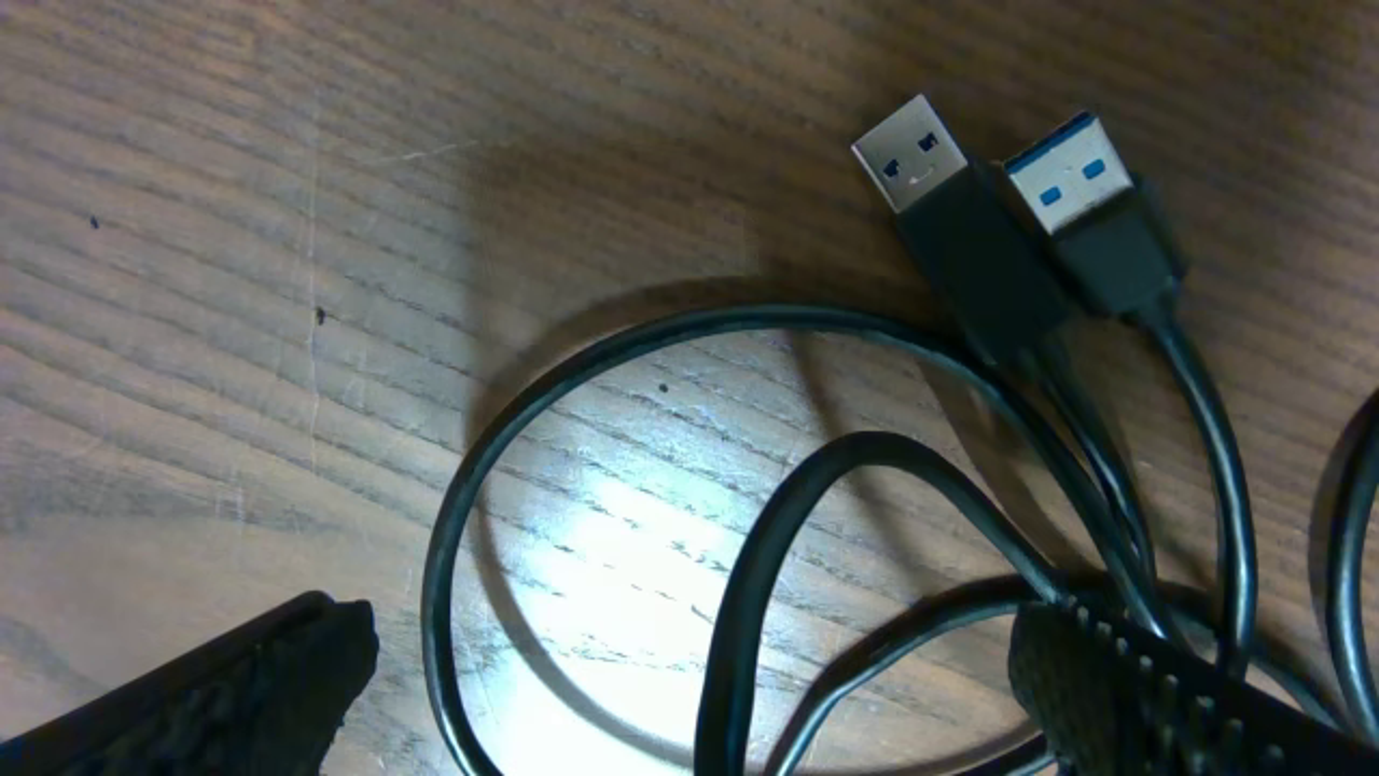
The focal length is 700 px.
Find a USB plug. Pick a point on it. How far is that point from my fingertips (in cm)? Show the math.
Where the fingertips would meet: pixel (687, 637), depth ~ 9.5 cm
USB plug: pixel (974, 248), depth ~ 10.2 cm
Forward = object depth - fingertip depth = 10.2 - 9.5 = 0.7 cm
Right of the fingertips ~ 4.2 cm
Down from the fingertips ~ -5.4 cm
Distance = sqrt(forward**2 + right**2 + down**2) = sqrt(0.7**2 + 4.2**2 + (-5.4)**2) = 6.9 cm
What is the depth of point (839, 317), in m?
0.109
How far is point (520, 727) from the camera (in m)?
0.140
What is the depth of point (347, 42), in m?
0.103
